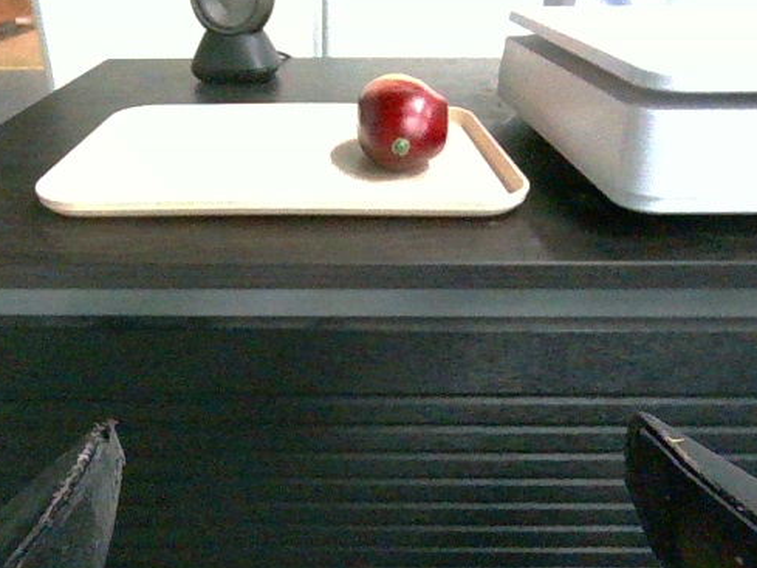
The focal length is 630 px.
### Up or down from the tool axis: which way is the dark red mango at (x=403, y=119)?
down

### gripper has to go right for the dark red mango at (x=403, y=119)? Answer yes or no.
yes

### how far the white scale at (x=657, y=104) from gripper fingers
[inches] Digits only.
11.5

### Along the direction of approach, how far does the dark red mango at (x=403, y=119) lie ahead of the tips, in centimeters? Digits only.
33.0

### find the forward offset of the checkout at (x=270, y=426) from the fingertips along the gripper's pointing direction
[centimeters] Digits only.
20.1

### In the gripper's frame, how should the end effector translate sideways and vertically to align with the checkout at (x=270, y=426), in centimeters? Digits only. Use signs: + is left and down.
+3.4, +17.8

